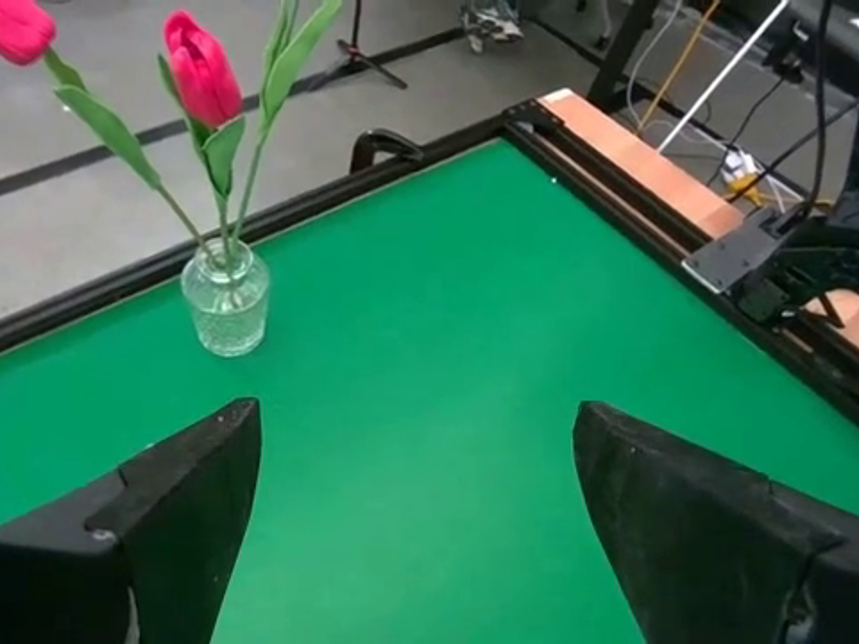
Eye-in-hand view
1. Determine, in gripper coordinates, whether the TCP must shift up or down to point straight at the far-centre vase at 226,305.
Down.
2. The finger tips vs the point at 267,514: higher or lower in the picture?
Higher.
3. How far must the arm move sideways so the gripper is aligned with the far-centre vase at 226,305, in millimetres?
Left by 108 millimetres.
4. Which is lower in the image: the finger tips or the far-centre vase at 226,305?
The finger tips.
